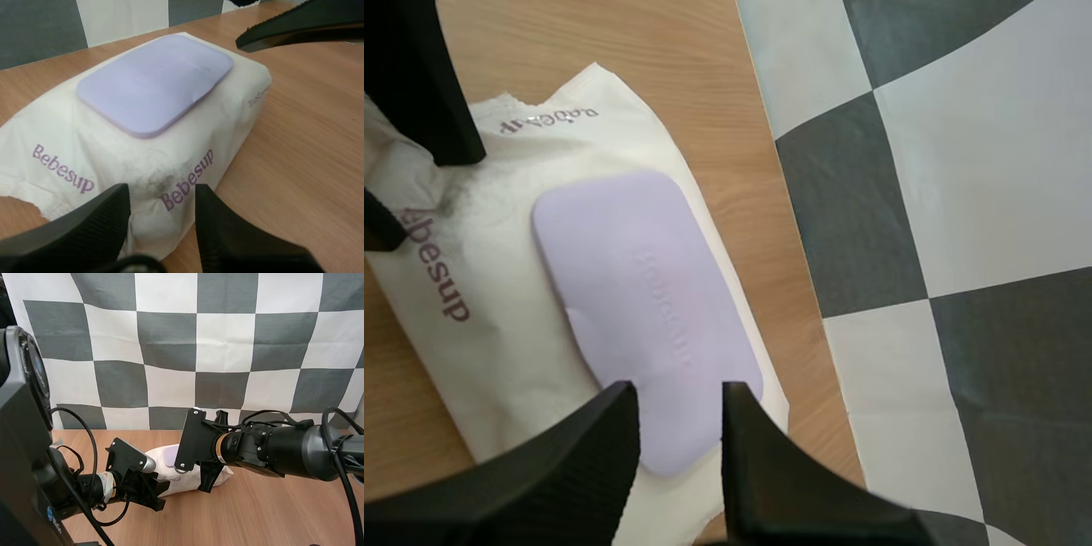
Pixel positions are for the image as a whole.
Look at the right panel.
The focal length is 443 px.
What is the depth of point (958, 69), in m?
0.274
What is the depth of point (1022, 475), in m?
0.263
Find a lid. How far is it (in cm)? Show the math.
Location: (649, 306)
Edge pixels: (599, 179), (707, 450)
Span in pixels = √((707 - 599)² + (450 - 179)²) = 292 px
Physical span ≈ 11.1 cm
Distance from the camera = focal length · physical span / span in pixels = 443 · 11.1 / 292 = 16.8 cm
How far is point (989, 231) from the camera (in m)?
0.268
